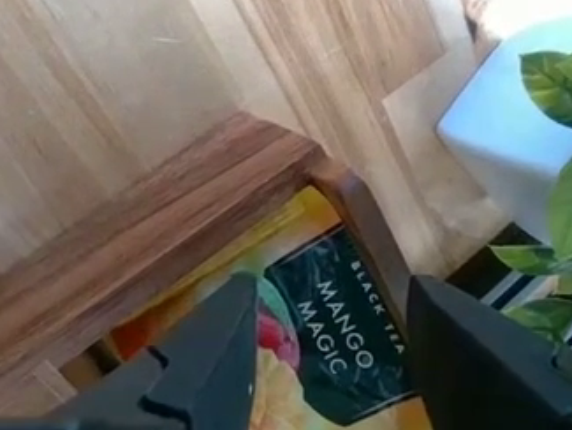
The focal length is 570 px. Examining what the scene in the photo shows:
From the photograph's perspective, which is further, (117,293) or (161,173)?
(161,173)

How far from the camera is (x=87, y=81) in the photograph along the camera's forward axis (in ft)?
0.52

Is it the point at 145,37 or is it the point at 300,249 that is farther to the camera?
the point at 145,37

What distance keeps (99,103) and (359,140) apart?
91mm

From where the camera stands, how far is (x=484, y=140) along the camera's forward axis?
190 millimetres

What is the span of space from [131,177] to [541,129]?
4.85 inches

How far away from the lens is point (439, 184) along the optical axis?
230mm

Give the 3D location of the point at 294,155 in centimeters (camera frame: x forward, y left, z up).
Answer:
(14.1, -0.2, 1.5)

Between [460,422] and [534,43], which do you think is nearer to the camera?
[460,422]

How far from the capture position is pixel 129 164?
0.17 metres

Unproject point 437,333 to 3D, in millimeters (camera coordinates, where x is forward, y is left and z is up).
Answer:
(90, -24, -18)

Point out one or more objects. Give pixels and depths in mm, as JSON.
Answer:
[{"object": "yellow-orange mango sachet", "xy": [322, 365], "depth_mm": 144}, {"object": "wooden tray", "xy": [164, 258], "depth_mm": 134}]

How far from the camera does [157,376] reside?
0.07 m

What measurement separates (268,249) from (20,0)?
0.09 meters

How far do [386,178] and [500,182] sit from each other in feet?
0.13

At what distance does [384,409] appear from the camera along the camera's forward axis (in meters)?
0.15

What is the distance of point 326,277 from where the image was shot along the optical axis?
0.14 meters

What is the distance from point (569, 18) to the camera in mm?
219
